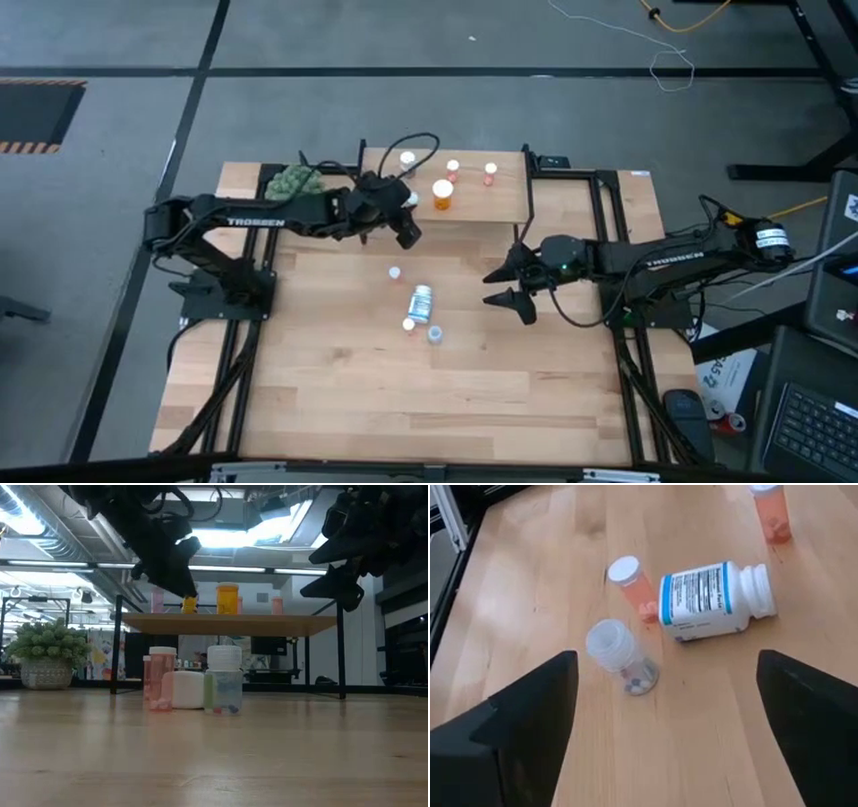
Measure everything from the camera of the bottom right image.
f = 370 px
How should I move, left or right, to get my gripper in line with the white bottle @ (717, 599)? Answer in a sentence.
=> Horizontally, the white bottle @ (717, 599) is offset from the gripper to the right.
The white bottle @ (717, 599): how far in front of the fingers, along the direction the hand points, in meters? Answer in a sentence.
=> Along where the gripper points, the separation between its tips and the white bottle @ (717, 599) is 0.155 m.
